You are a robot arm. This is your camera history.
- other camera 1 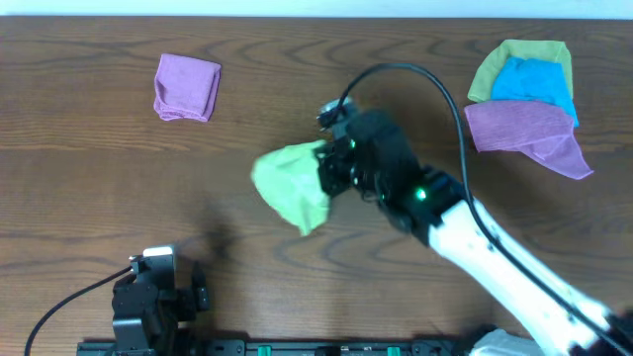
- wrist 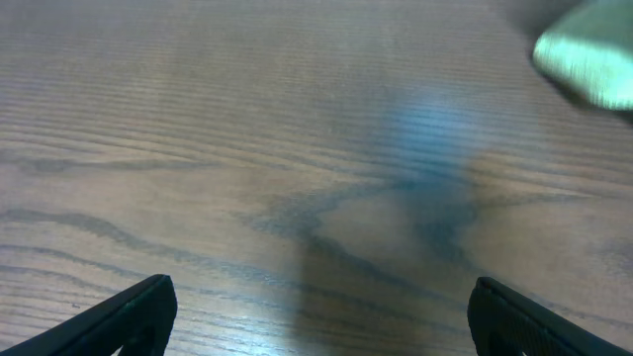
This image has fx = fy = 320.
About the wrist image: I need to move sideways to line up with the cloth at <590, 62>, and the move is 18.5 cm right.
